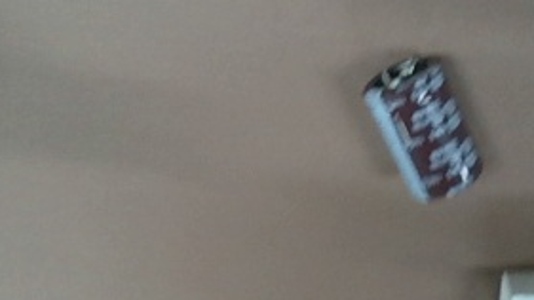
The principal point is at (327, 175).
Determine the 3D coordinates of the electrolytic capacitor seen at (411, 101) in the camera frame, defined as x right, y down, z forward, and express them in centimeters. (2.9, -2.6, 25.7)
